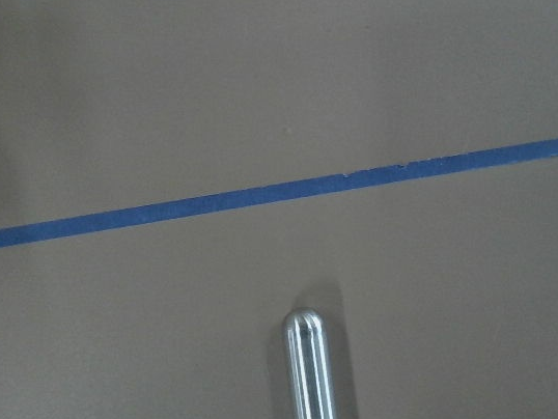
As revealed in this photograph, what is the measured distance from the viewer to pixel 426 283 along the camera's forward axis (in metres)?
0.27

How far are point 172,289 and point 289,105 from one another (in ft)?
0.40

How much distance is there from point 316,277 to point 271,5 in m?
0.15

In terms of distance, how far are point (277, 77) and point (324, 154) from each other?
1.90 inches

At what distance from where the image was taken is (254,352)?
27.2 centimetres

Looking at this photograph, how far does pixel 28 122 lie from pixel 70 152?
1.05 inches

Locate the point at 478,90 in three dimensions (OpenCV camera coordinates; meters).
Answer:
(0.110, -0.065, 0.266)

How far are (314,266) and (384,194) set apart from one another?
0.06 metres

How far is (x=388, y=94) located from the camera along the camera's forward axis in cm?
26.5

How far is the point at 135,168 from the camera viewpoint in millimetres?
264

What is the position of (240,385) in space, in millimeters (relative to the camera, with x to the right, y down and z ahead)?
(-22, 101, 273)

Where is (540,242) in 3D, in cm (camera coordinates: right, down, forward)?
(15.0, 1.9, 27.3)

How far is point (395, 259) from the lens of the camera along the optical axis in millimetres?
271

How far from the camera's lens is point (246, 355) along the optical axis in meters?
0.27

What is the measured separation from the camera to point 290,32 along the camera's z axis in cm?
26.2

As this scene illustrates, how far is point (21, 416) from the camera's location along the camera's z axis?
0.890 ft

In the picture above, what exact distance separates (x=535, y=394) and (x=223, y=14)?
28.0 cm

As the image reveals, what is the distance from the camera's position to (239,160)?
266 millimetres
